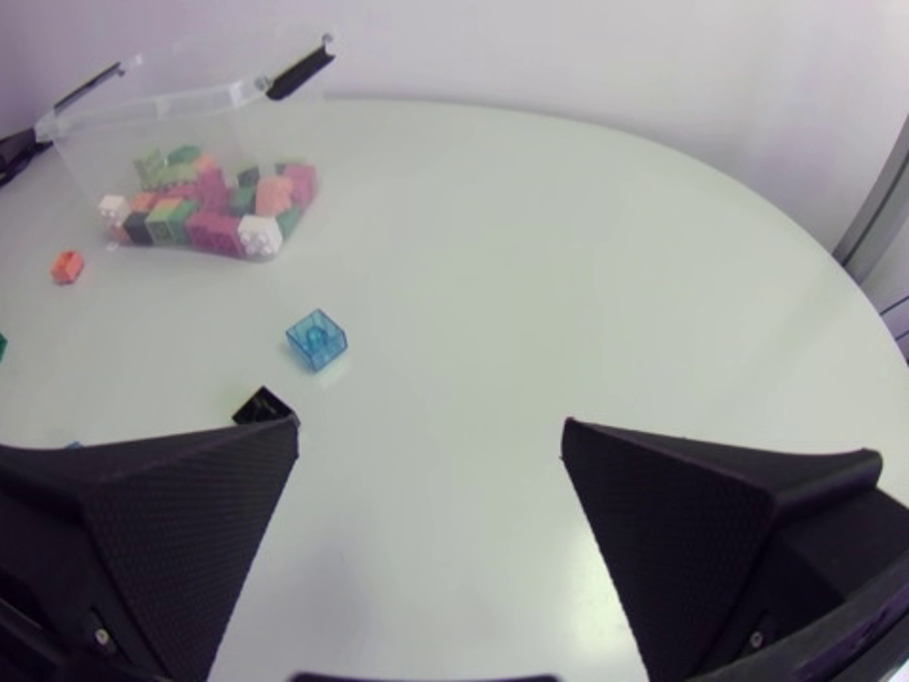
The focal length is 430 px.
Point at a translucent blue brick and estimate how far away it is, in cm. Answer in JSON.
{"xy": [315, 334], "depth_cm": 30.1}
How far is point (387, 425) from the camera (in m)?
0.28
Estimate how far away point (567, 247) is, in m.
0.40
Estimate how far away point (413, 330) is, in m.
0.33
